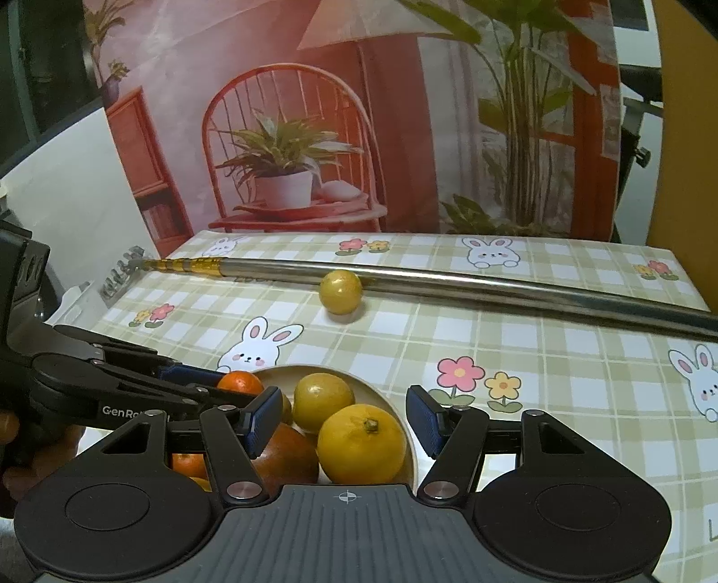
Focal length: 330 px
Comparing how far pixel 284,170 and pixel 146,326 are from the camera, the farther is pixel 284,170.
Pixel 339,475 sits 0.18 m from the camera.
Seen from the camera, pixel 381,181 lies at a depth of 0.66 m.
